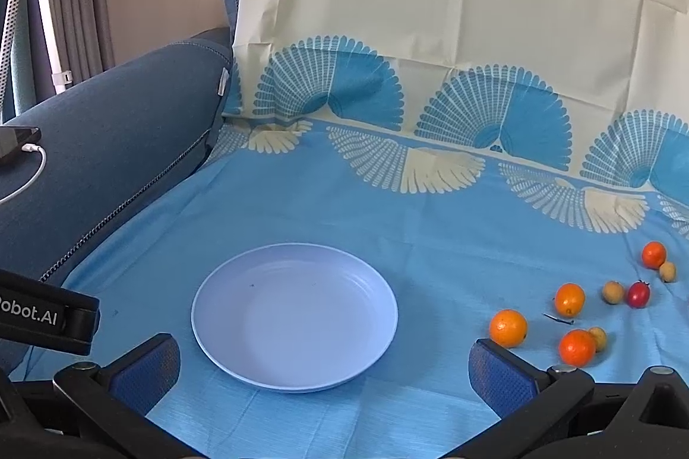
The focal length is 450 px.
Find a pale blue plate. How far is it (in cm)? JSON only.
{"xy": [288, 318], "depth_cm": 43.5}
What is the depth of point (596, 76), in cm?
60.9
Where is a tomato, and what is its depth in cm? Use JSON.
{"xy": [578, 347], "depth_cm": 37.4}
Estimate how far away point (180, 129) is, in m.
0.65
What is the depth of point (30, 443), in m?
0.05
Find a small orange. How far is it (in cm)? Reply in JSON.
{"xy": [509, 326], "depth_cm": 39.8}
